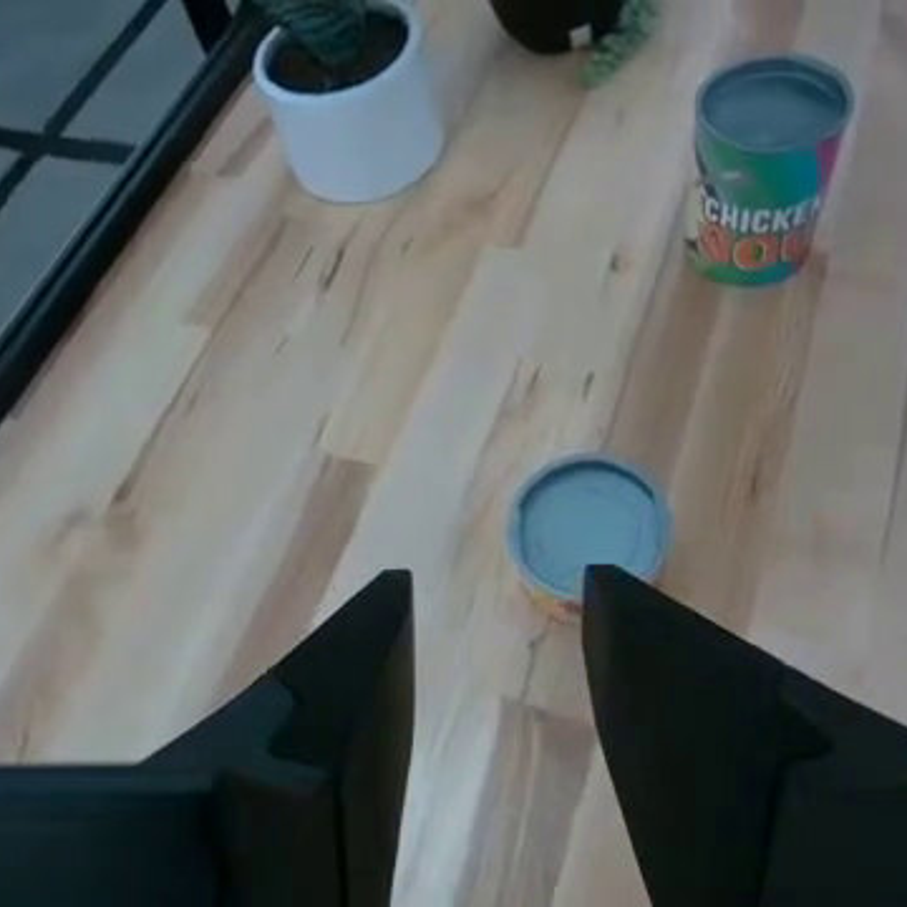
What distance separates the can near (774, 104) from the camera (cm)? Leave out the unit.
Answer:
36.0
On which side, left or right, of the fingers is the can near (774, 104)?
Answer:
right
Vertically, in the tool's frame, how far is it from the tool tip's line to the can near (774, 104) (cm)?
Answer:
8.2 up
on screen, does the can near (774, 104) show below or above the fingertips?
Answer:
above
